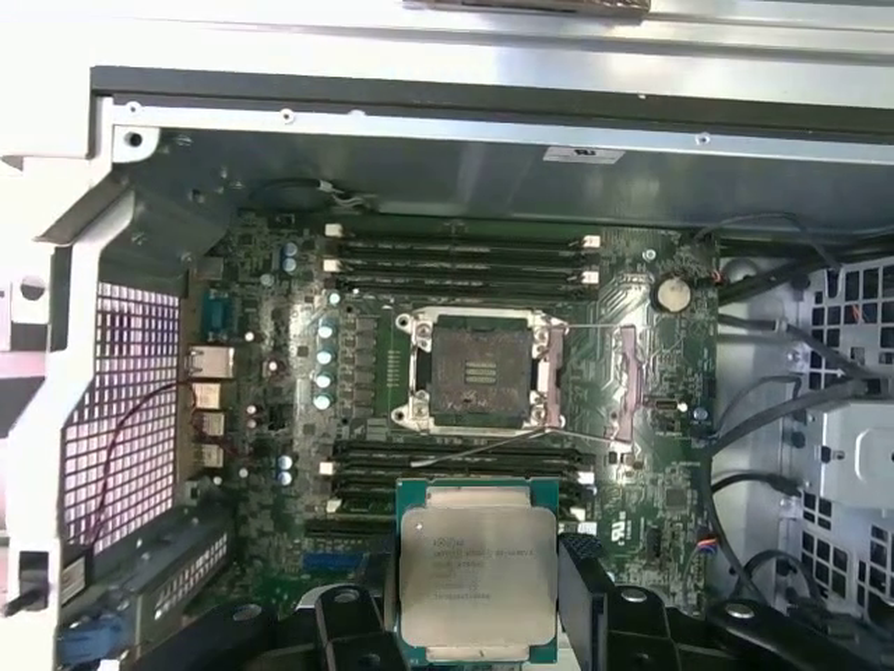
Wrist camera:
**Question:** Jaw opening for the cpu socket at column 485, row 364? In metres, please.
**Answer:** 0.087 m

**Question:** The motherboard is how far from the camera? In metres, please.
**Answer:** 0.332 m

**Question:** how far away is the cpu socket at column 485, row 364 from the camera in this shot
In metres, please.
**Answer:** 0.330 m

